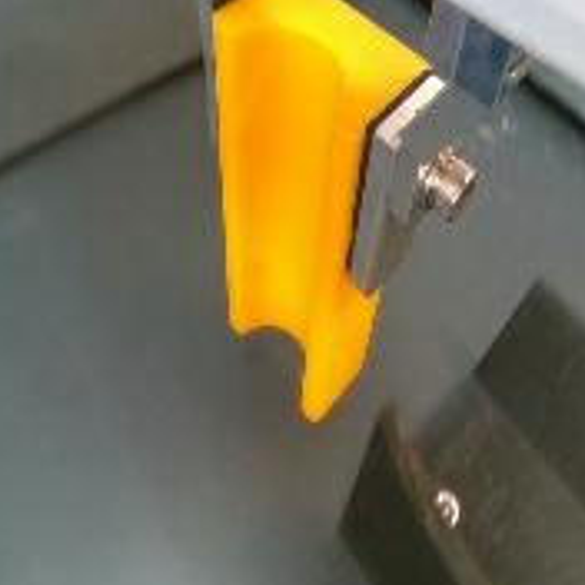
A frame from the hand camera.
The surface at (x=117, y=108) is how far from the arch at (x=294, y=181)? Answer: 18.5 cm.
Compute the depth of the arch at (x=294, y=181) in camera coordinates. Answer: 14.8 cm.
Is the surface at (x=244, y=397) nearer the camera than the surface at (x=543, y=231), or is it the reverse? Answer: The surface at (x=244, y=397).
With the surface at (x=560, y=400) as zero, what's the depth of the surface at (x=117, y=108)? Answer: 8.7 cm.
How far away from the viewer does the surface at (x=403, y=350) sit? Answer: 23.6 cm.
